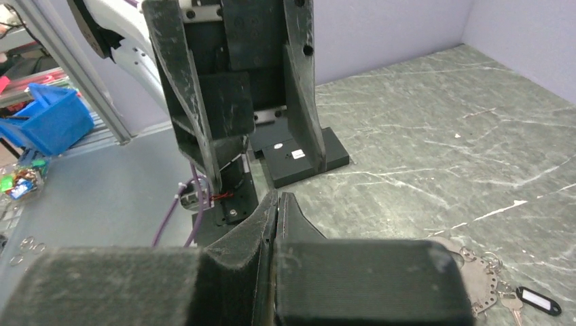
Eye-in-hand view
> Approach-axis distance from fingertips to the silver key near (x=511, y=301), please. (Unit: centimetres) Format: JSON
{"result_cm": 2.7}
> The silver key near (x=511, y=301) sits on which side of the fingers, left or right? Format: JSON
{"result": "right"}
